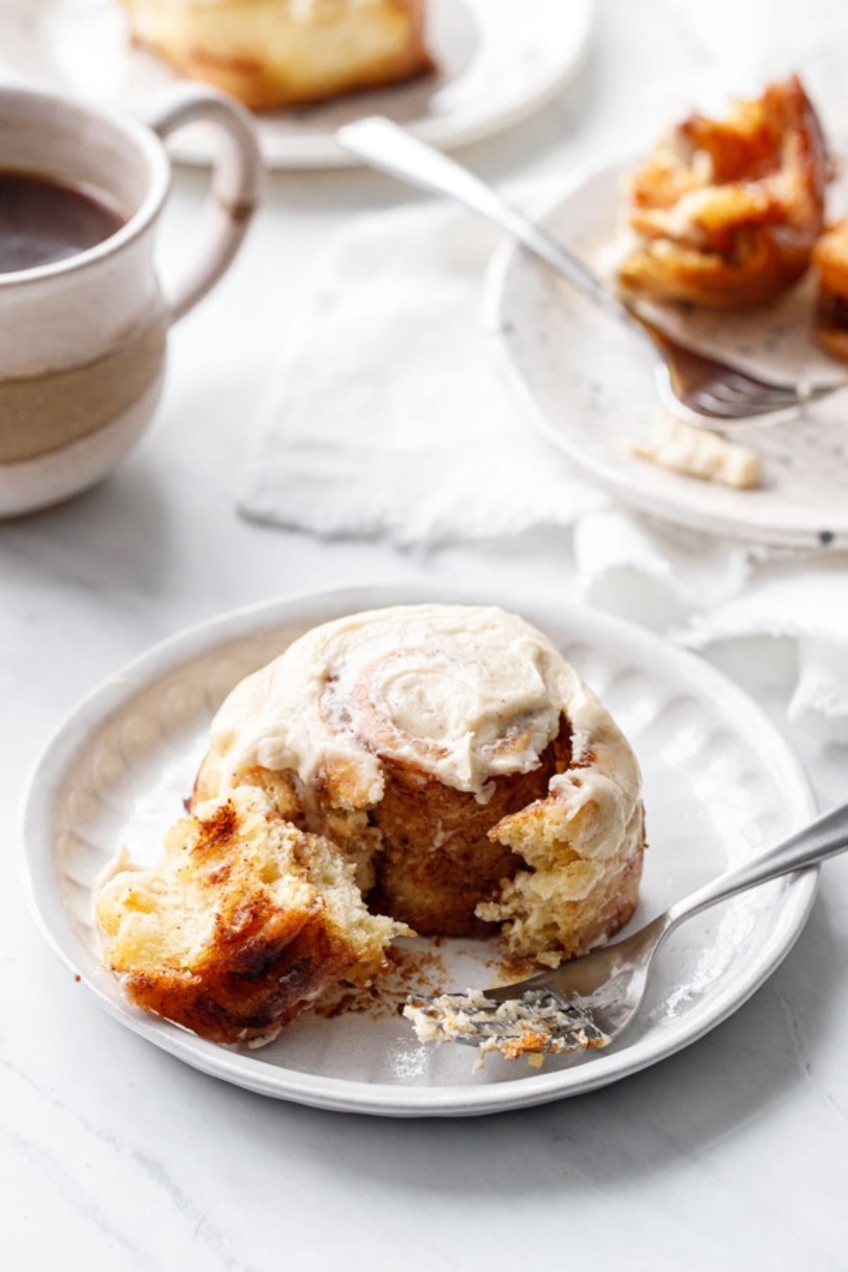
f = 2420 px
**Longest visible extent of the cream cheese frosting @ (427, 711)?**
8.3 cm

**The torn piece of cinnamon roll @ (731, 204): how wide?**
5.4 cm

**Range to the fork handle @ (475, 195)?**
69.8 cm

